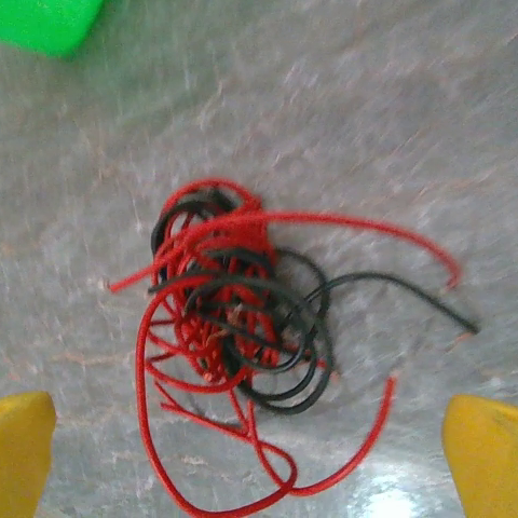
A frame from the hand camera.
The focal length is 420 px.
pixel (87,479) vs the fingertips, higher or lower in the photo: lower
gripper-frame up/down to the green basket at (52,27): up: 87 millimeters
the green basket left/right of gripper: left
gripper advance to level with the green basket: 243 millimeters
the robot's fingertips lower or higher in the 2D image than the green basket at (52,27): lower
